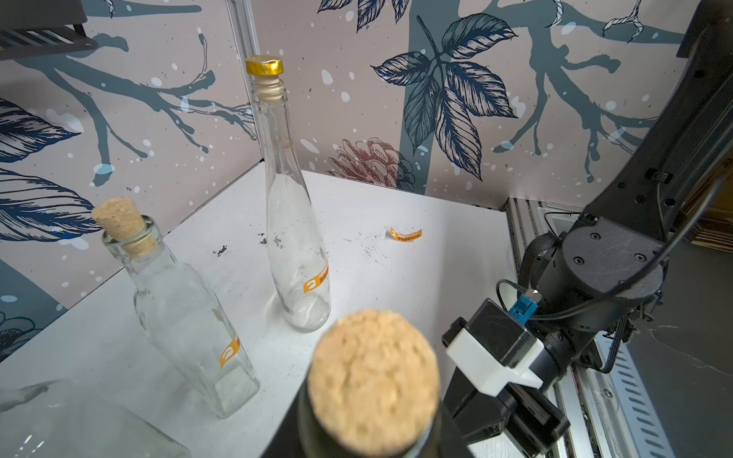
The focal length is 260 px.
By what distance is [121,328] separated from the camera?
1.298 ft

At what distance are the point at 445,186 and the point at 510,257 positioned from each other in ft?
0.876

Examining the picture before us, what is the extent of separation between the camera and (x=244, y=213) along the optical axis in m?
0.612

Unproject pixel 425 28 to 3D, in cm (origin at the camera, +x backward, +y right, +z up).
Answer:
(-51.3, 12.1, 36.5)

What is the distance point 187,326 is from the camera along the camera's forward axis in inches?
8.38

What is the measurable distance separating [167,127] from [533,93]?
768 mm

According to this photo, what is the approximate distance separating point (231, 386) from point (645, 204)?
42.2 cm

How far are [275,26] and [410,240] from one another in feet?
1.891

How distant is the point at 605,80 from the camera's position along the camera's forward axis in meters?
0.486

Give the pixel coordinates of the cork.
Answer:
(373,380)

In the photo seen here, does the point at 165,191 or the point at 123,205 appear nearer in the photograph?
the point at 123,205

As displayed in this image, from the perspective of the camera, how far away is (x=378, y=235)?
0.565m

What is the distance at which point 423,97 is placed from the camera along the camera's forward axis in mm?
594

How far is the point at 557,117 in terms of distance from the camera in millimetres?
542

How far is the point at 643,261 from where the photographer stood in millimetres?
182

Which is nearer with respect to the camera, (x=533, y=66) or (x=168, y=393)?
(x=168, y=393)

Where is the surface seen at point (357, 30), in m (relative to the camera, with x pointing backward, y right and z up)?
(-0.556, -0.015, 0.391)

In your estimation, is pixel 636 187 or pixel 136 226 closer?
pixel 136 226
